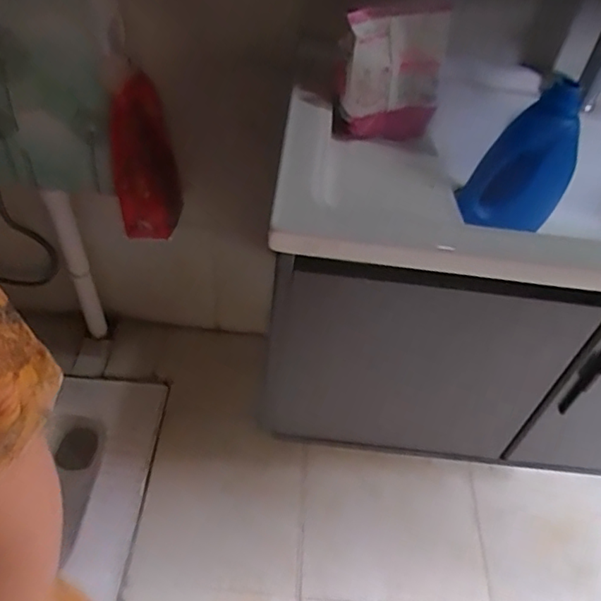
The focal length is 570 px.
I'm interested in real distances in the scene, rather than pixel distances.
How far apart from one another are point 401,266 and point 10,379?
0.542 m

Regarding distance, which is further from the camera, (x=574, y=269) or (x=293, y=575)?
(x=293, y=575)

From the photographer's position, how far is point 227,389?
144.0 centimetres

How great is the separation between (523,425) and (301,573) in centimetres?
56.6

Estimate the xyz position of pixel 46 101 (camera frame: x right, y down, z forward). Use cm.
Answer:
(-45.5, -35.6, 101.6)

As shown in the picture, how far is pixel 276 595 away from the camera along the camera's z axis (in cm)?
116.7

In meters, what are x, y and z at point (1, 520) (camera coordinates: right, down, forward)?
(-0.132, 0.097, 0.250)

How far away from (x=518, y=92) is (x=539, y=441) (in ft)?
2.063

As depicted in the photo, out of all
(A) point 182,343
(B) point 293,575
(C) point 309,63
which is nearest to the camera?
(C) point 309,63

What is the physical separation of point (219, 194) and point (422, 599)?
0.955m

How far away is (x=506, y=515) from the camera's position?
1.257m

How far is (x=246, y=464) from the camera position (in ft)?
4.412

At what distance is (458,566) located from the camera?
1.205m

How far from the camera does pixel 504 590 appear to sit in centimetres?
117.8

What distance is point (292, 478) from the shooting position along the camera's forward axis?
1.318 metres

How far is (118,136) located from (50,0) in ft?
0.750

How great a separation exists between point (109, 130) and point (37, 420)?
2.877 feet

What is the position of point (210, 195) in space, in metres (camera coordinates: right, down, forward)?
(-0.196, -0.230, 1.236)

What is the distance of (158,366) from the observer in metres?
1.504

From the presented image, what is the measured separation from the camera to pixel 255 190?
1.236 metres

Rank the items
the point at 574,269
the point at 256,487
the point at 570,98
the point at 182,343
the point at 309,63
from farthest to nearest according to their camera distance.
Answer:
1. the point at 182,343
2. the point at 256,487
3. the point at 309,63
4. the point at 570,98
5. the point at 574,269

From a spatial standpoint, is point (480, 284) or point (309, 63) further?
point (309, 63)

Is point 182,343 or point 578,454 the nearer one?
point 578,454
